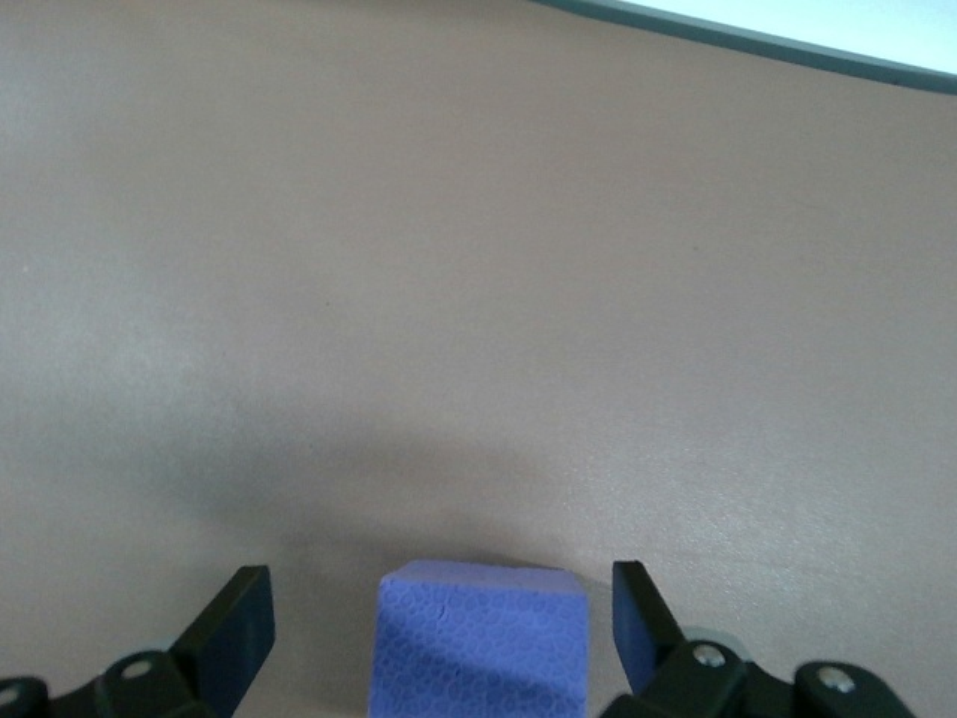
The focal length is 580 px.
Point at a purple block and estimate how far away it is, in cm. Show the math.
Position in the image: (476, 642)
Opposite edges: (376, 639), (586, 639)
Apparent size = 586 - 376 = 210 px
Real size ≈ 5.7 cm
Distance = focal length * real size / apparent size = 580 * 5.7 / 210 = 15.7 cm
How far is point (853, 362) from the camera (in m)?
0.23
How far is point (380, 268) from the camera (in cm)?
24.4
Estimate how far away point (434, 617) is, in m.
0.16
